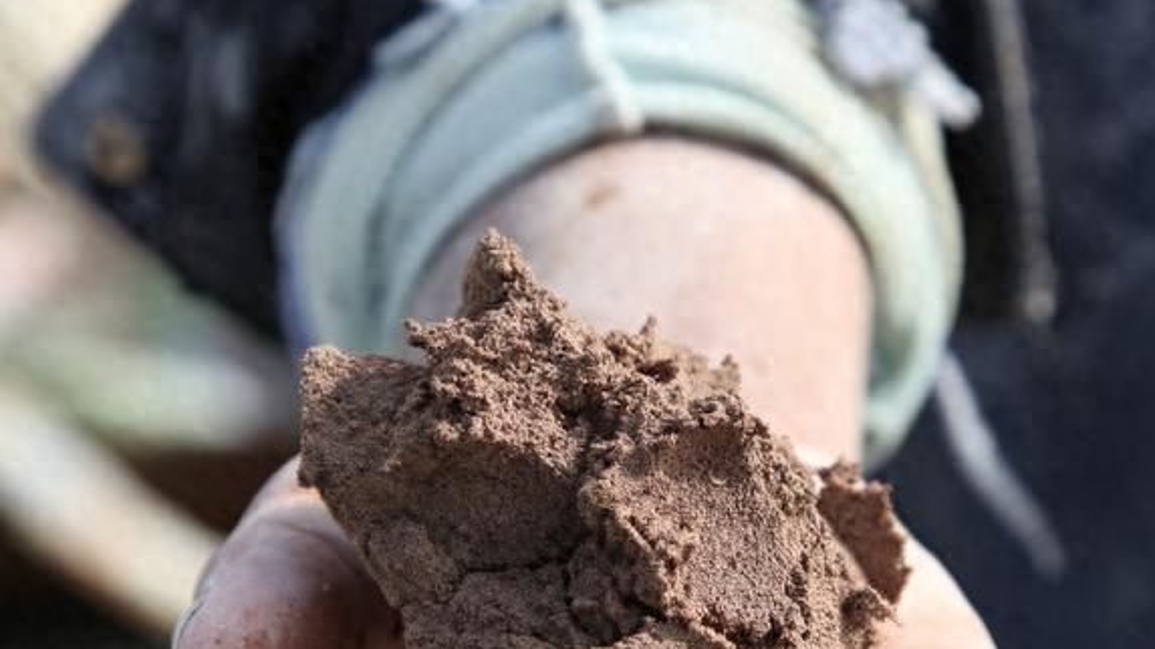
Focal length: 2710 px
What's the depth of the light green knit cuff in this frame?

37.3 centimetres.

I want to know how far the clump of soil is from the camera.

32.4 centimetres.

